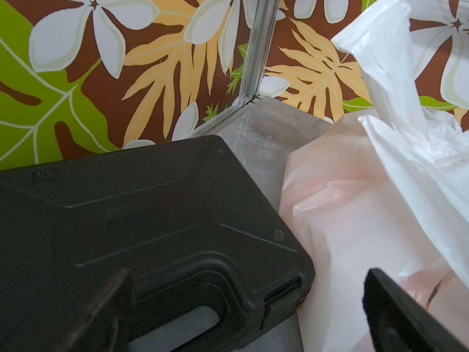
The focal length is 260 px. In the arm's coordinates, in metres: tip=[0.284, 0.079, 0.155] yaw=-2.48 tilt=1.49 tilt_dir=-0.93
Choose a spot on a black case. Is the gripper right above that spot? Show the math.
Black case: at (102, 230)
Where the gripper would land: below the picture
Gap right in the picture: about -0.090 m
Gap up in the picture: about 0.075 m
Picture right, in the arm's axes = (cos(yaw), sin(yaw)) = (cos(-2.48), sin(-2.48)) = (-0.789, -0.614)
Picture up, in the arm's axes = (-sin(yaw), cos(yaw)) = (0.614, -0.789)
Move = gap right * picture right + gap up * picture up = -0.090 * (-0.789, -0.614) + 0.075 * (0.614, -0.789) = (0.117, -0.004) m
Target = tip + move = (0.284, 0.079) + (0.117, -0.004) = (0.401, 0.075) m
Length of the move = sqrt(0.117^2 + (-0.004)^2) = 0.117 m
Lined up (within 0.02 m)? 0.117 >= 0.02, so no
